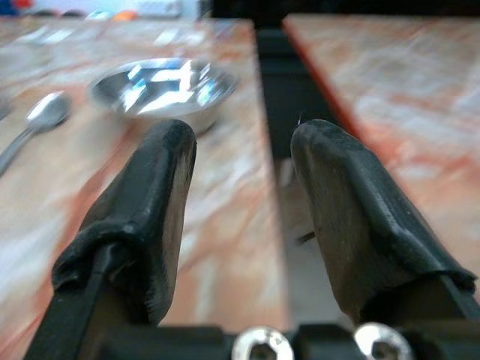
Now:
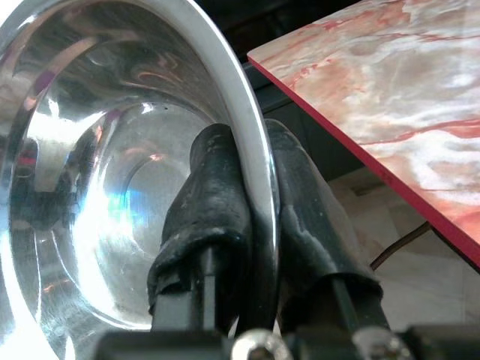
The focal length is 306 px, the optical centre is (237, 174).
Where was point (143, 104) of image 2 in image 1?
out of view
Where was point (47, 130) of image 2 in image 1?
out of view
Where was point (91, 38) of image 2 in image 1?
out of view
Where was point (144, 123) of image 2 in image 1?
out of view
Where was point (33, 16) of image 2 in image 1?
out of view
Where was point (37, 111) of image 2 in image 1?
out of view
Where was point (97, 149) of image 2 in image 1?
out of view
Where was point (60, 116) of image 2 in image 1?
out of view
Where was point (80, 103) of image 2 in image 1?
out of view
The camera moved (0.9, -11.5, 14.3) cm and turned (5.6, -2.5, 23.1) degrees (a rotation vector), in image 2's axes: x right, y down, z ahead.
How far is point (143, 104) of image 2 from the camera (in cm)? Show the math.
Match in image 1: out of view, so can't triangulate
Depth by eye: about 13.0 cm
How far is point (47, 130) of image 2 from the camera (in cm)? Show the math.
Match in image 1: out of view, so can't triangulate
Depth by eye: about 13.7 cm
